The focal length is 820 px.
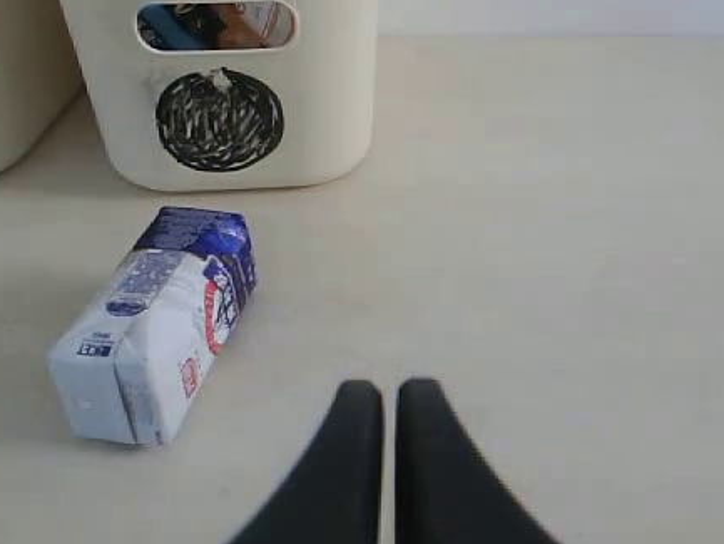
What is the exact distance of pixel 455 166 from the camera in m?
0.502

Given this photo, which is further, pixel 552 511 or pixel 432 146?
pixel 432 146

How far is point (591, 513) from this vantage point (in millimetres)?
312

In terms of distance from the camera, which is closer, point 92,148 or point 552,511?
point 552,511

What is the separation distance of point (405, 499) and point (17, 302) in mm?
362

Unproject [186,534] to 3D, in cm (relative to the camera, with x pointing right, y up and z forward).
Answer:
(-6.3, -9.4, 31.1)

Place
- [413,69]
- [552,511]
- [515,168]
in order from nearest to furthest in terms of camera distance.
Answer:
[552,511], [515,168], [413,69]

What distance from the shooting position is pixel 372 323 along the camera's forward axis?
0.394 meters

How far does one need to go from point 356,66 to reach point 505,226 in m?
0.121

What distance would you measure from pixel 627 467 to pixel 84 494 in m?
0.209

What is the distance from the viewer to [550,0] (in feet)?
2.076

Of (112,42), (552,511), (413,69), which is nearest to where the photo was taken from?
(552,511)

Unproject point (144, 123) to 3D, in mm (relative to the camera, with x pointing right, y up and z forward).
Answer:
(-117, 81, 449)

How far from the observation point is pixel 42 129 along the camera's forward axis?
0.525 m

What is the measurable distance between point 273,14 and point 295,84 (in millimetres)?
66

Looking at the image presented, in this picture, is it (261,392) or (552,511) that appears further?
(261,392)

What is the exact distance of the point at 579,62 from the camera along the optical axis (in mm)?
615

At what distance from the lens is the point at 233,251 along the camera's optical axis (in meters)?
0.375

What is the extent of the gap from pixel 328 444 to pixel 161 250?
28.3cm

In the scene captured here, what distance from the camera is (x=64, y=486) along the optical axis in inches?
12.97

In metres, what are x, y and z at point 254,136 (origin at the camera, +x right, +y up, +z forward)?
(-0.059, 0.075, 0.455)

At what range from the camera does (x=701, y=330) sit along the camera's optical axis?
385 mm

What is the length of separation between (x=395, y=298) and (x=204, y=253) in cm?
9.8
